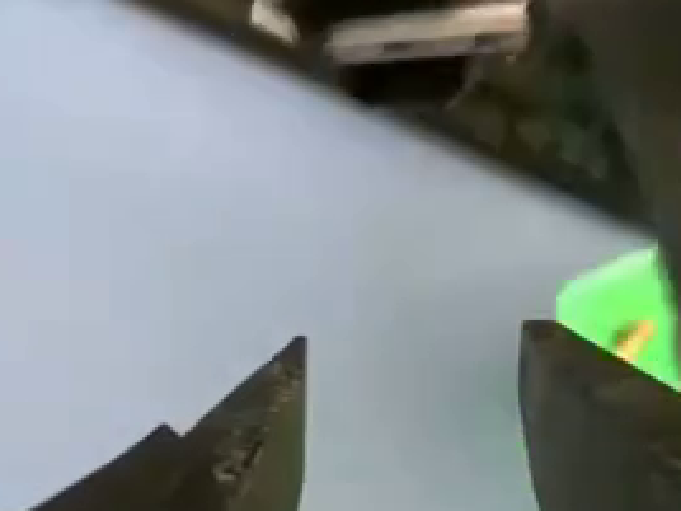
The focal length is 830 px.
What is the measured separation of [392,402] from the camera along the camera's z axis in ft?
1.00

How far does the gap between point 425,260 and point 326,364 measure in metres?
0.08

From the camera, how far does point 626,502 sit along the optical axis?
0.08m

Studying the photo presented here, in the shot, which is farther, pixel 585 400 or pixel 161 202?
pixel 161 202

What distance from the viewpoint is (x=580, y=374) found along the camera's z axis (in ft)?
0.29

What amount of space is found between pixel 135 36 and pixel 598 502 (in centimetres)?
33.8

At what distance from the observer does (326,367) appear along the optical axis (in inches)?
11.85

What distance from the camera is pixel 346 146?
0.39 m

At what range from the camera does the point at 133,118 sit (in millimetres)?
338

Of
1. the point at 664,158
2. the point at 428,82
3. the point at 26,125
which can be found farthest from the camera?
the point at 26,125

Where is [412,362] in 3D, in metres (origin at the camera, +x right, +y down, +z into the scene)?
(0.028, 0.041, 0.321)

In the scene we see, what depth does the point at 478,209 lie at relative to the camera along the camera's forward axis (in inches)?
16.02

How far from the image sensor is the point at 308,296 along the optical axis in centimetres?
31.9

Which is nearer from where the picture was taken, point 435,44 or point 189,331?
point 435,44

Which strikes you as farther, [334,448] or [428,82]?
[334,448]

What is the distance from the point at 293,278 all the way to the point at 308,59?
13.8 centimetres

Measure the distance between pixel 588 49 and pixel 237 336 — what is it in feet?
0.58

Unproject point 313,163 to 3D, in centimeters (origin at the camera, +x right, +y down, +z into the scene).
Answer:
(-1.2, -4.1, 37.1)

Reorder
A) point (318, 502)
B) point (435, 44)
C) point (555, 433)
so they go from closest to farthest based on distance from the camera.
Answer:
point (555, 433) < point (435, 44) < point (318, 502)

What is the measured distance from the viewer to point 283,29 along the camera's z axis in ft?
1.33

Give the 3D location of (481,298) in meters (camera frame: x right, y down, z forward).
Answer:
(0.061, 0.019, 0.364)

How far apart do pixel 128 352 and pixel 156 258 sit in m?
0.04

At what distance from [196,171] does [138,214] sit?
3.9cm
